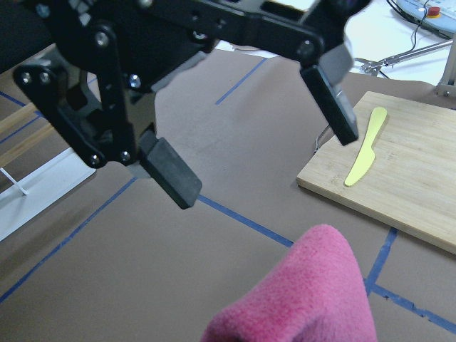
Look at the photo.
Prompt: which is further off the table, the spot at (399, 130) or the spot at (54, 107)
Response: The spot at (54, 107)

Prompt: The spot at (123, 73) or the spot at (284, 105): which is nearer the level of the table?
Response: The spot at (284, 105)

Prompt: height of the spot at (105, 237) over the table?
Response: 0 mm

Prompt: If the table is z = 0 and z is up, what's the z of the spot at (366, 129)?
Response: 17 mm

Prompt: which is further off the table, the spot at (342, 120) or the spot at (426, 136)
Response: The spot at (342, 120)

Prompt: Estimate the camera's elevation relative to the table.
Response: 382 mm

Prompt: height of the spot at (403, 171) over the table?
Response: 15 mm

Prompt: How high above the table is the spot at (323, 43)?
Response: 313 mm

